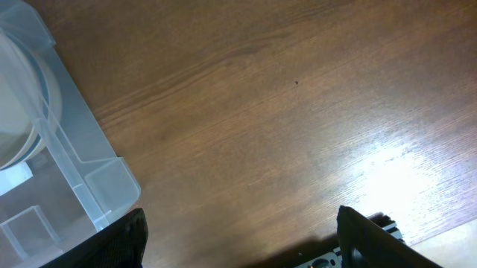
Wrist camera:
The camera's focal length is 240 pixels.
- What's the remaining forward stroke to the container at [50, 214]?
- 9.2 inches
- Is the container at [50, 214] to the gripper's left or to its right?
- left
